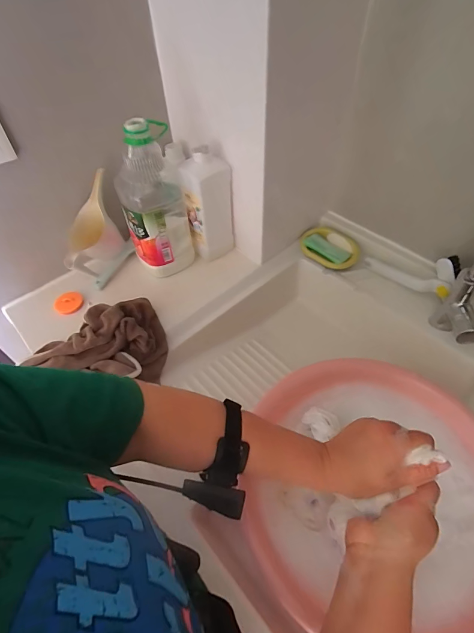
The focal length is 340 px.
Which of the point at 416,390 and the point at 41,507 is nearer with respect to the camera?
the point at 41,507

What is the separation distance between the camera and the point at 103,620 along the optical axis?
19.3 centimetres

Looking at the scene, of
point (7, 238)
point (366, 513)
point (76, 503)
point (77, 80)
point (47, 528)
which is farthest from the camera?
point (7, 238)

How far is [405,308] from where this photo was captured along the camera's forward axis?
0.679m

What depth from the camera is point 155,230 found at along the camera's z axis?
633 mm

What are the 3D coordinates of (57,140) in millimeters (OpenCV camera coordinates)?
(-323, -316, 606)

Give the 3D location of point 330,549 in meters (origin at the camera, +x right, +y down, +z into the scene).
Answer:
(0.121, 0.303, 0.439)

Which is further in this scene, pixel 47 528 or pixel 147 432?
pixel 147 432

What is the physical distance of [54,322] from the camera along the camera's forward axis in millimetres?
743

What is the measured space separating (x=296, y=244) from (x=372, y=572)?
1.961ft

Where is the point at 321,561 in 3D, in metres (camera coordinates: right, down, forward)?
(0.108, 0.314, 0.431)

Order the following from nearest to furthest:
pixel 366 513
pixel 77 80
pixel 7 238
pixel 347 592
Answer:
pixel 347 592 < pixel 366 513 < pixel 77 80 < pixel 7 238

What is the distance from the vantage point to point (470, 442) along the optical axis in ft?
1.659

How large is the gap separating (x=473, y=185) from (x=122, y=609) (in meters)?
0.777

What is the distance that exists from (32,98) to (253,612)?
0.737 meters

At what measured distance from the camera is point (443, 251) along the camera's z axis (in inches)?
27.34

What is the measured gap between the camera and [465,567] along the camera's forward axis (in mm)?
417

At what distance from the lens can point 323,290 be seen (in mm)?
749

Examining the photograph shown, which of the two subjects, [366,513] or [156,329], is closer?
[366,513]

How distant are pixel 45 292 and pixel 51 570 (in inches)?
24.92

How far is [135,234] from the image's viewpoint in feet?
2.130

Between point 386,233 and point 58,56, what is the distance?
0.660 m

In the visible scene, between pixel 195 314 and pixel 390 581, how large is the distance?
0.492 metres
